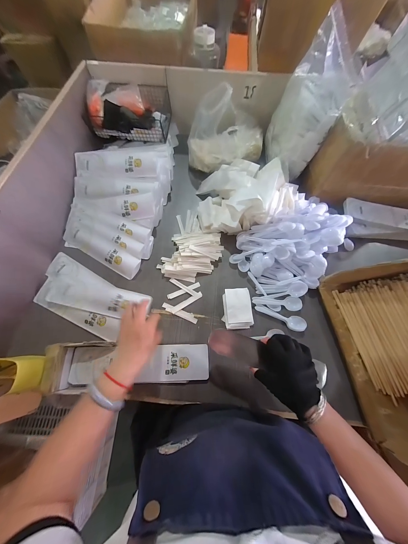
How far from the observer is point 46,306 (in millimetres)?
509

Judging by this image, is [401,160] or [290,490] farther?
[401,160]

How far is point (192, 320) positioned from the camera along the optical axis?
0.499 meters

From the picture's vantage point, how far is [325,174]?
0.556 meters

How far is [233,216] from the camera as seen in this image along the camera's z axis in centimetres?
54.0

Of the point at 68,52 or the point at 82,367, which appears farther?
the point at 68,52

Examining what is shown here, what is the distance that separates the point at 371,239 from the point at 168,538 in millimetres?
777

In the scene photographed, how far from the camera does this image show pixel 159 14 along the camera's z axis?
2.519 feet

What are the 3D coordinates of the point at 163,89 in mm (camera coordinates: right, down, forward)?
(-138, -626, 634)

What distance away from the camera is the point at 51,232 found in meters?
0.540

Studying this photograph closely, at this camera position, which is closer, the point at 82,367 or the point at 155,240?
the point at 82,367

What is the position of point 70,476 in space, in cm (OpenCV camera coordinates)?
(-19.2, 29.4, 26.6)

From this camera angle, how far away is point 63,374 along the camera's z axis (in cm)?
42.7

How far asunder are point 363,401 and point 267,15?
1.091 meters

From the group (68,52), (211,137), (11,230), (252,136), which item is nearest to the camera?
(11,230)

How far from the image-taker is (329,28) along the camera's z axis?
465 mm

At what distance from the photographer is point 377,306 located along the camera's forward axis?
0.460 meters

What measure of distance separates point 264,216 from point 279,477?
487mm

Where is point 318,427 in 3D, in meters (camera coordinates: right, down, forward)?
(0.186, 0.253, 0.302)

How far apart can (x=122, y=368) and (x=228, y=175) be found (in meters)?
0.596

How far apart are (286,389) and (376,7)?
98.5 cm

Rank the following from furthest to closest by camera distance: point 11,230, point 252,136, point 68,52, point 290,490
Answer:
point 68,52 → point 252,136 → point 11,230 → point 290,490

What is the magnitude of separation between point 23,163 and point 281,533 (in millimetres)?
753
